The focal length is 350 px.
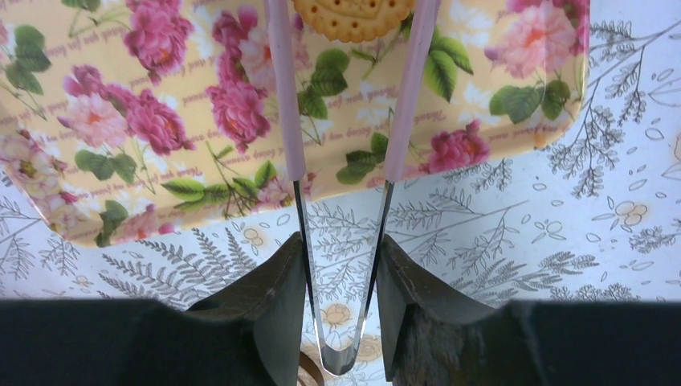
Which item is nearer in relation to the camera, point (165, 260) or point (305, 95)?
point (305, 95)

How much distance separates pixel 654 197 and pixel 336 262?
18.1 cm

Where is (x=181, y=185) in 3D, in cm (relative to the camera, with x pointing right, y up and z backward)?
(-9.5, 0.7, -20.1)

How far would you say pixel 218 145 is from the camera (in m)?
0.187

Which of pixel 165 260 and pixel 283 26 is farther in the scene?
pixel 165 260

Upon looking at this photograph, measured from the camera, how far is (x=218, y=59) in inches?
6.50

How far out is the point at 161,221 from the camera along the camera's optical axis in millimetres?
204

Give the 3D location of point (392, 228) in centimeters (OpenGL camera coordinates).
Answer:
(2.9, -1.9, -20.8)

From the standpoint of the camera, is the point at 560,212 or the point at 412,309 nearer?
the point at 412,309

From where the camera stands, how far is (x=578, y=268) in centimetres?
21.0

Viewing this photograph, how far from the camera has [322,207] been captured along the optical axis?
0.669ft

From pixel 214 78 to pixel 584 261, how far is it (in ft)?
0.764

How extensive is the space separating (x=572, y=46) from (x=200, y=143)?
182 mm

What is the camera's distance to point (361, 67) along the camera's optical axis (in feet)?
0.533

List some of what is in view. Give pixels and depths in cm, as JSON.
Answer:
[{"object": "round biscuit", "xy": [353, 18], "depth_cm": 13.2}, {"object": "floral tray", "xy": [160, 121], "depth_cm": 18.3}]

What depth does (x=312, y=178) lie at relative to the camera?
18.8 centimetres

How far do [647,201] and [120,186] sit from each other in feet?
0.978

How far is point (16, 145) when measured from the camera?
0.629ft
